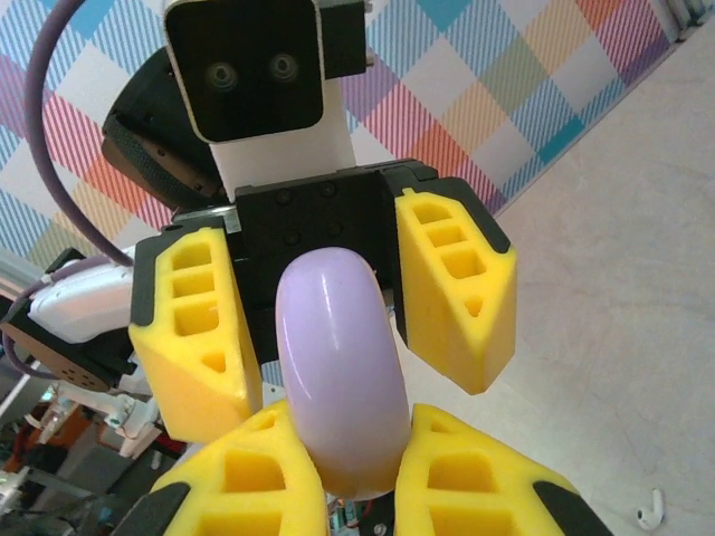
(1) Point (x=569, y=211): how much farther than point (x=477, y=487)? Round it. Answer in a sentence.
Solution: The range offset of point (x=569, y=211) beyond point (x=477, y=487) is 53 centimetres.
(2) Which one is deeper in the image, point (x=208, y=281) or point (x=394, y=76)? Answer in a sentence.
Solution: Ranking point (x=394, y=76) and point (x=208, y=281) by depth, the farther comes out as point (x=394, y=76).
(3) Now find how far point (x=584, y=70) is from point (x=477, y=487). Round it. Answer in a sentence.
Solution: The direct distance between point (x=477, y=487) and point (x=584, y=70) works out to 82 centimetres.
